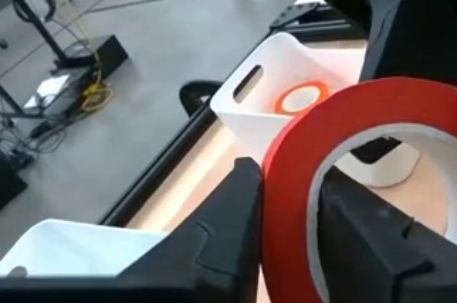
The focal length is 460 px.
- How far into the scene is the red-orange roll located at <287, 214>, counting from the camera? Measure in meters.
- approximately 0.095 m
